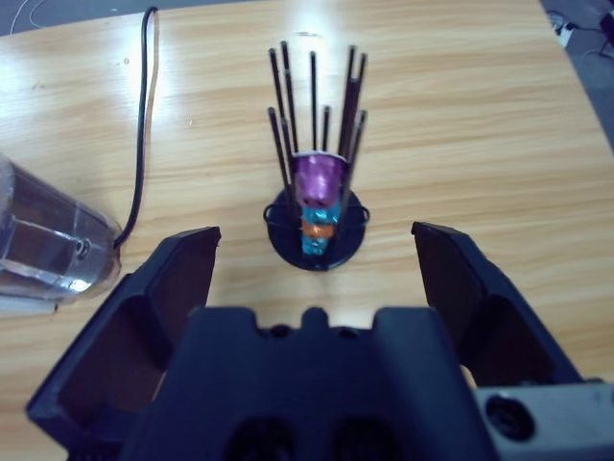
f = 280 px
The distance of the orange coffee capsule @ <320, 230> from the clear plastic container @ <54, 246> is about 8 inches.
